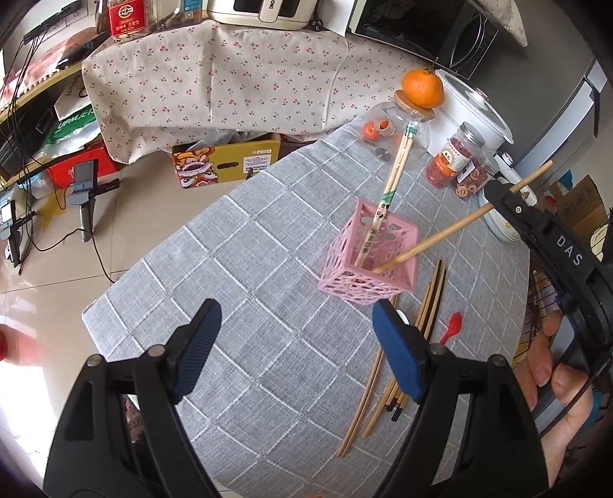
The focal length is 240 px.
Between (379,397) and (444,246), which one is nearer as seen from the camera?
(379,397)

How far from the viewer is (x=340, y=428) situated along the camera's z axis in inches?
8.31

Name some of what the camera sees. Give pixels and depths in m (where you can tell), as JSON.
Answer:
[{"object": "orange", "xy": [423, 88], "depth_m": 0.279}, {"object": "small red spoon", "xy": [450, 330], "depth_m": 0.282}, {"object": "white cooker", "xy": [471, 111], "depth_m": 0.309}, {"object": "glass jar", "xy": [399, 138]}, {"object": "pink holder", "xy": [368, 264]}, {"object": "grey checked tablecloth", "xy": [245, 307], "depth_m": 0.256}]

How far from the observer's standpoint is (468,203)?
42.8cm

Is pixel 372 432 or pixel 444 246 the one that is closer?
pixel 372 432

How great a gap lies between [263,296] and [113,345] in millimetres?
202

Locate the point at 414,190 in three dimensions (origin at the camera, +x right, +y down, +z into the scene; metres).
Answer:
(0.222, -0.095, 0.397)

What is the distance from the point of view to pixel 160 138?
0.465 meters

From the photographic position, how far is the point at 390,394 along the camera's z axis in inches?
9.14

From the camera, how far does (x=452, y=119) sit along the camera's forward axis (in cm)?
35.4

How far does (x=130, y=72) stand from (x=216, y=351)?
53.4cm

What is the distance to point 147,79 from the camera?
331mm

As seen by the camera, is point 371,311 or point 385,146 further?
point 385,146

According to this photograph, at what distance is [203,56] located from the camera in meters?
0.337

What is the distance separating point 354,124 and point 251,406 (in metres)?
0.526

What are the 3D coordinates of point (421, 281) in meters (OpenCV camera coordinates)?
(0.189, 0.060, 0.317)

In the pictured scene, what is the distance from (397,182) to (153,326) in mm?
299

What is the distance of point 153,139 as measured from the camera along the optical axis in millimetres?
457
